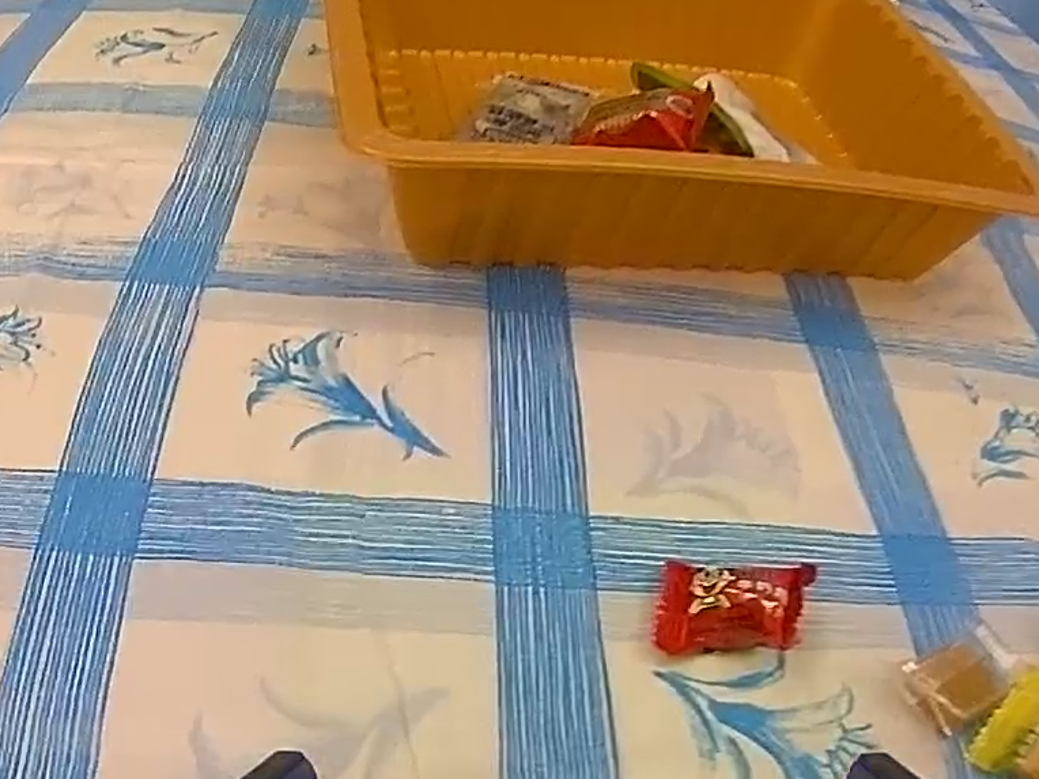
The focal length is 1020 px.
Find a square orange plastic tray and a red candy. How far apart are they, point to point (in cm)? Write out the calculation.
Square orange plastic tray: pixel (441, 3), depth ≈ 41.6 cm
Red candy: pixel (713, 604), depth ≈ 25.1 cm
Difference across the image ≈ 27.4 cm
Depth difference = 41.6 - 25.1 = 16.5 cm
Total distance = sqrt(difference across the image^2 + depth difference^2) = sqrt(27.4^2 + 16.5^2) = 32.0 cm
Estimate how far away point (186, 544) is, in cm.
24.6
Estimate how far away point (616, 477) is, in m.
0.292
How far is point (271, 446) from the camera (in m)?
0.273
